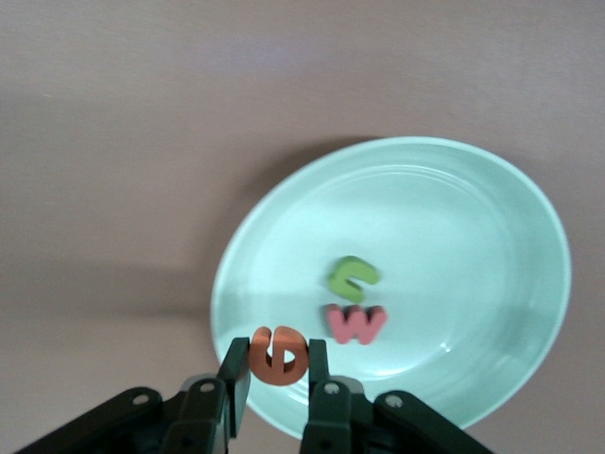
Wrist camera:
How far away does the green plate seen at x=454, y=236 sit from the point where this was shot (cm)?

21.2 centimetres

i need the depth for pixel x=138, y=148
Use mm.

185 millimetres

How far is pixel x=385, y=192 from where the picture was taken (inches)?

7.8 inches

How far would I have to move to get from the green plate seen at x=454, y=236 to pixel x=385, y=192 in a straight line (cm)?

5.1 centimetres

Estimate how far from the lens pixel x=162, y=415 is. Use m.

0.111 metres

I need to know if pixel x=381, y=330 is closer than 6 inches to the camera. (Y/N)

N

